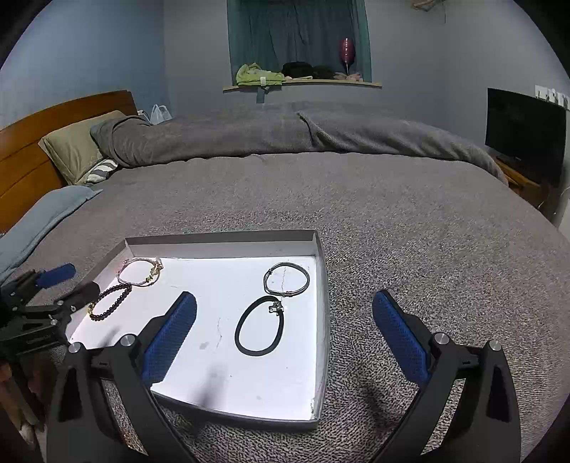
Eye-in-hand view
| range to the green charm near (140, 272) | 26cm |
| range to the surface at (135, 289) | 23cm |
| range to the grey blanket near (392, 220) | 30cm |
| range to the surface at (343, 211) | 34cm |
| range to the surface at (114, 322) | 18cm |
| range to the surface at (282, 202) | 39cm |
